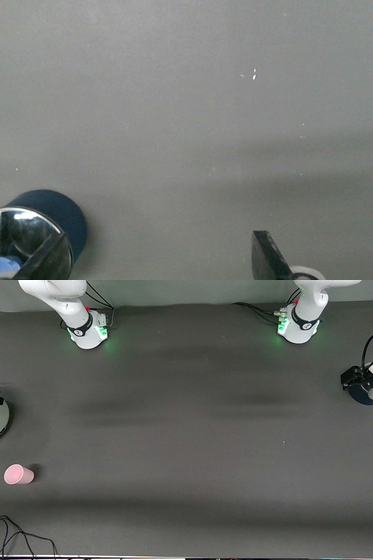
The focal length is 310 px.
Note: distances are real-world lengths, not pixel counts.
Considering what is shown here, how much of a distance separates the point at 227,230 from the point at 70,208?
0.284 m

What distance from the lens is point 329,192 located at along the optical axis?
1.770ft

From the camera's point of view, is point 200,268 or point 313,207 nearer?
point 313,207

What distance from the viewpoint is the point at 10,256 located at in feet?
1.592

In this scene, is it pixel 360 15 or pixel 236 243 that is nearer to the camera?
pixel 360 15

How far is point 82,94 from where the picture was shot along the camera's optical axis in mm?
519

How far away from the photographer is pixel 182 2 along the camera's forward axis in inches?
18.71

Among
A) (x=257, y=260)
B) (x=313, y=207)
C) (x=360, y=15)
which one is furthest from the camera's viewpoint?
(x=313, y=207)

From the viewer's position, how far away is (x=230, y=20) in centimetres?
47.9

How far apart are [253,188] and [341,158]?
153 mm

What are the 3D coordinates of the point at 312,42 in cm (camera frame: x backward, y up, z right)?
(-48.0, 15.0, 19.4)

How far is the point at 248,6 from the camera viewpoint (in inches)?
18.58

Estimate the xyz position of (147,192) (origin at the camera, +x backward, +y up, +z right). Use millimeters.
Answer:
(-557, -94, -69)

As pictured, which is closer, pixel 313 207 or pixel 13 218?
pixel 13 218

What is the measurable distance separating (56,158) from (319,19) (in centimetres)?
48.9

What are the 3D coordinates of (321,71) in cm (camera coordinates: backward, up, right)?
(-49.0, 10.7, 21.1)

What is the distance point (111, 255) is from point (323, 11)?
0.553m

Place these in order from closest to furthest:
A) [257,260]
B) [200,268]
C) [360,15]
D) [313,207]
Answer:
[257,260]
[360,15]
[313,207]
[200,268]

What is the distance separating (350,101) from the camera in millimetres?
499

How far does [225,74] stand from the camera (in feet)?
1.637

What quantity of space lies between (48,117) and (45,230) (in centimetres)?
18.7

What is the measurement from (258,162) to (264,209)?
8.8 cm

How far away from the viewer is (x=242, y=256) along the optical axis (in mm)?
580
